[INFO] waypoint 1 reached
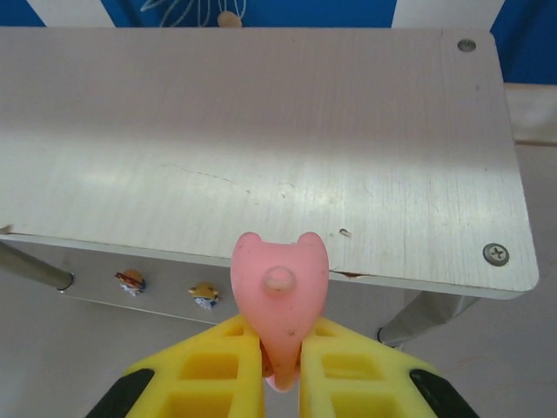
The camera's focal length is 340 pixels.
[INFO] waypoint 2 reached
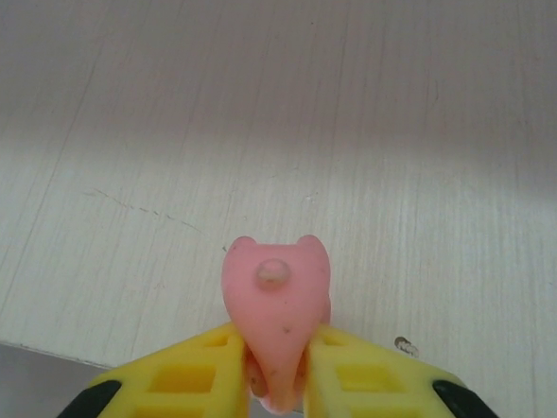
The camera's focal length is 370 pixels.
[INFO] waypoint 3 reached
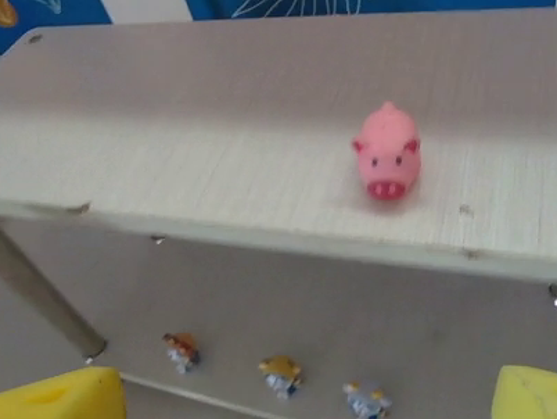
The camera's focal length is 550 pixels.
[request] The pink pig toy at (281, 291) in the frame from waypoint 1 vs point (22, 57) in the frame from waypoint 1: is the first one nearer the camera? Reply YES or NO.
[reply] YES
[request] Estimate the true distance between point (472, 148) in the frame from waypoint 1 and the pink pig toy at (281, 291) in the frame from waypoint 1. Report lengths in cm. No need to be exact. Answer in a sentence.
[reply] The Euclidean distance from point (472, 148) in the frame from waypoint 1 to the pink pig toy at (281, 291) in the frame from waypoint 1 measures 18 centimetres.
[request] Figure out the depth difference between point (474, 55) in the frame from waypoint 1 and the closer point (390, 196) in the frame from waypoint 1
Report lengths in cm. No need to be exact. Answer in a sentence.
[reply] With point (390, 196) in the frame from waypoint 1 set to zero depth, point (474, 55) in the frame from waypoint 1 sits at 4 centimetres.
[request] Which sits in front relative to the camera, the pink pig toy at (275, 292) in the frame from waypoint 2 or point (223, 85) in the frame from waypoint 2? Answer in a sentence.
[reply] Comparing how far the pink pig toy at (275, 292) in the frame from waypoint 2 and point (223, 85) in the frame from waypoint 2 are from the camera, the nearer is the pink pig toy at (275, 292) in the frame from waypoint 2.
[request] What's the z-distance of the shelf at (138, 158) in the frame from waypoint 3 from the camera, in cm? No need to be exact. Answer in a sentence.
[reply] The camera is separated from the shelf at (138, 158) in the frame from waypoint 3 by 34 centimetres.
